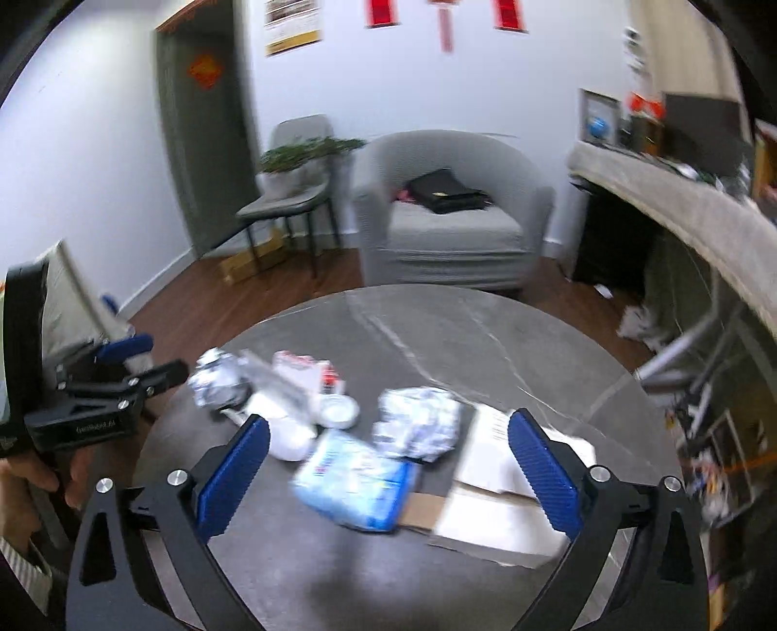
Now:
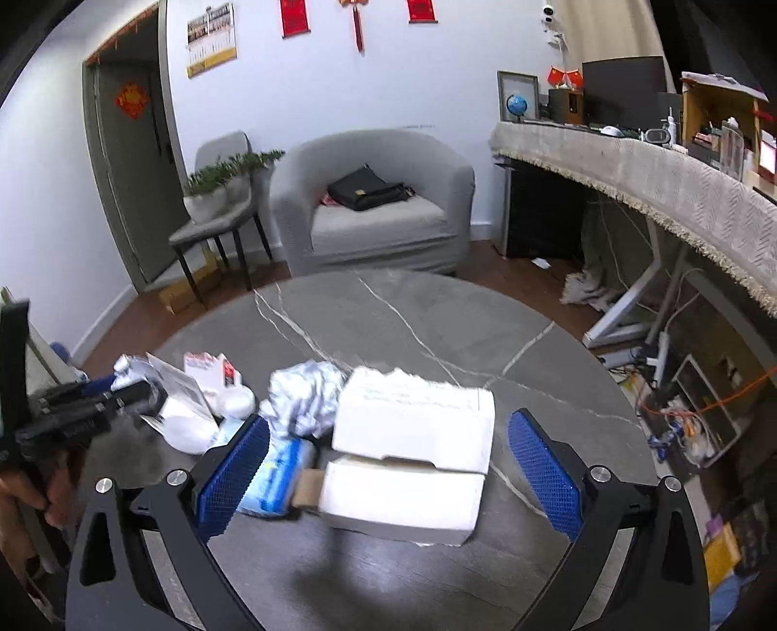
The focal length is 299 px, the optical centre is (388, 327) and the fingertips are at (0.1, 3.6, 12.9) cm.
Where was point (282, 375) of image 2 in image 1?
[398, 397]
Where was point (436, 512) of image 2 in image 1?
[524, 539]
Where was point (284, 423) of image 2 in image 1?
[399, 446]
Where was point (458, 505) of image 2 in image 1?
[543, 534]
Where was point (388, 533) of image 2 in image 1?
[478, 553]
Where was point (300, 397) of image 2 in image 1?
[418, 423]
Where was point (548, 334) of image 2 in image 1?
[626, 386]
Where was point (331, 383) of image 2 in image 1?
[448, 412]
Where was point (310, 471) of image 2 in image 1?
[422, 494]
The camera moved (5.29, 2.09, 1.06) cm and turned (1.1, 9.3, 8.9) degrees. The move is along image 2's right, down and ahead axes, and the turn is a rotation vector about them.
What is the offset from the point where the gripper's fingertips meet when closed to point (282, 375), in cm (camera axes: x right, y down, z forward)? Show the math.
Same point in image 1: (398, 397)
Lens distortion: too large to triangulate
Depth by eye ≈ 18.8 cm
Right of the camera ≈ -7.0 cm
Down from the camera ≈ 3.2 cm
Offset = (right, down, depth) − fingertips = (-7.0, 3.2, 18.8) − (0.1, 3.6, 12.9) = (-7.1, -0.4, 5.9) cm
If I closed now, would that point be between the fingertips? no
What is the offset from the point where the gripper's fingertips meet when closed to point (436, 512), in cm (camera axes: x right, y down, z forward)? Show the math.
Same point in image 1: (524, 539)
Lens distortion: too large to triangulate
Depth by eye ≈ 11.5 cm
Right of the camera ≈ 2.2 cm
Down from the camera ≈ 8.4 cm
Offset = (right, down, depth) − fingertips = (2.2, 8.4, 11.5) − (0.1, 3.6, 12.9) = (2.1, 4.8, -1.4) cm
If I closed now, would that point be between the fingertips? no
